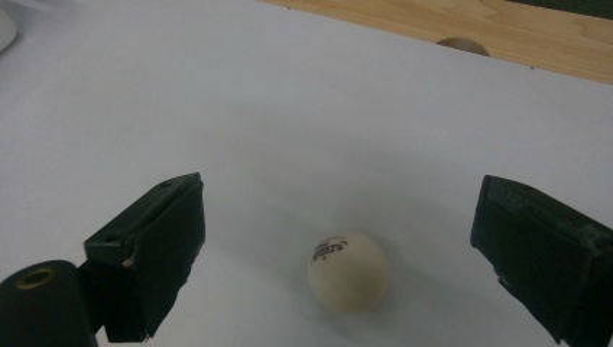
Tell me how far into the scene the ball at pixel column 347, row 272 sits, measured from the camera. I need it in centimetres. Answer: ~14.5 centimetres.
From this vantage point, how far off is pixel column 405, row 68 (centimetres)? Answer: ~24.4 centimetres.
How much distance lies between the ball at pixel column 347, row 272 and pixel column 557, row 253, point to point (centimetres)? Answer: ~9.2 centimetres.
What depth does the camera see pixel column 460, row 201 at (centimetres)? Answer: ~19.5 centimetres.
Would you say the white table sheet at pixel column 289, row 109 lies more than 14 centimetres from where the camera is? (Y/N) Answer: Y.
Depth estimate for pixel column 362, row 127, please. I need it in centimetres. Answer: ~22.3 centimetres.
